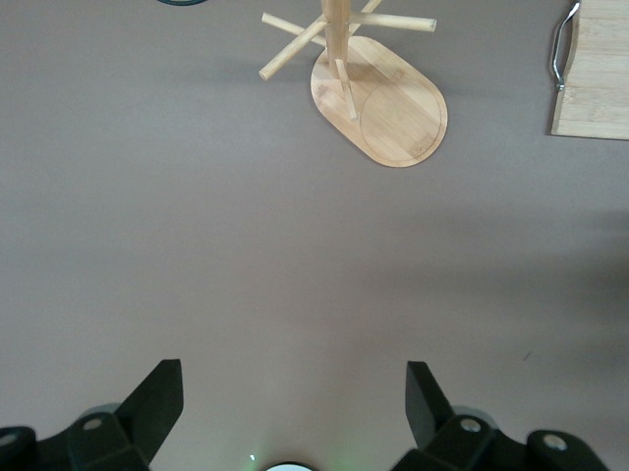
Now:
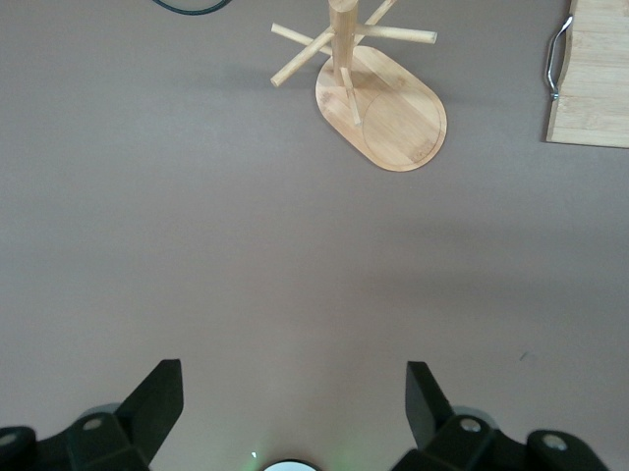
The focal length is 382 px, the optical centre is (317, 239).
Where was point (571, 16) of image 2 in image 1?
[578, 2]
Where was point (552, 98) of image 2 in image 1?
[558, 89]
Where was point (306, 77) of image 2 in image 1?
[300, 69]
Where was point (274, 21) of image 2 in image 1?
[265, 10]
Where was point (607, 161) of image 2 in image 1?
[615, 154]
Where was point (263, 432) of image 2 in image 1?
[261, 434]
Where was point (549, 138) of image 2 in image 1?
[555, 131]
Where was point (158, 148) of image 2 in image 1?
[149, 145]
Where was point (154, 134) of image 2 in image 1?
[144, 131]
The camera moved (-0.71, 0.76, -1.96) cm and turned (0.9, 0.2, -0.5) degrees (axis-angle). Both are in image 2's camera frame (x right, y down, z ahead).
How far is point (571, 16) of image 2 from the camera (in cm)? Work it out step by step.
Same point in image 1: (578, 2)
Lens distortion: small
Without the rotation = (578, 2) rotated by (-0.9, -0.2, 0.5) degrees = (576, 13)
Shift in x = 576 - 571 = 5 px, too small to triangulate
Estimated depth ~ 54.4 cm
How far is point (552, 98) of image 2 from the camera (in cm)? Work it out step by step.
Same point in image 1: (558, 89)
Lens distortion: small
Without the rotation = (558, 89) rotated by (-0.9, -0.2, 0.5) degrees = (556, 98)
Shift in x = 556 - 552 = 4 px, too small to triangulate
Estimated depth ~ 57.2 cm
